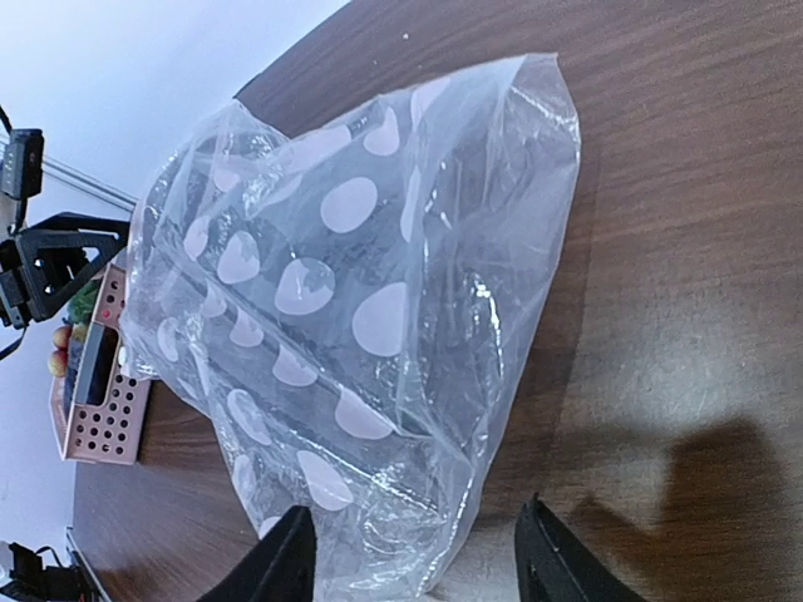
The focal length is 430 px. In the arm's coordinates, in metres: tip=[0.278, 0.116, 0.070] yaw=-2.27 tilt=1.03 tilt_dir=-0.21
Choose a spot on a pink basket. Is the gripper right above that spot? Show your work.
Pink basket: at (94, 401)
Where the gripper would land: (520, 509)
Gap right in the image ≈ -0.382 m
Gap up in the image ≈ 0.064 m
Image right, in the arm's axes = (cos(yaw), sin(yaw)) = (cos(-2.27), sin(-2.27)) = (-0.644, -0.765)
Image up, in the arm's axes = (-sin(yaw), cos(yaw)) = (0.765, -0.644)
Move = gap right × image right + gap up × image up = -0.382 × (-0.644, -0.765) + 0.064 × (0.765, -0.644) = (0.295, 0.251) m
New position = tip + move = (0.278, 0.116) + (0.295, 0.251) = (0.573, 0.367) m
Length of the move = √(0.295² + 0.251²) = 0.387 m
Lined up (within 0.02 m)? 0.387 ≥ 0.02, so no
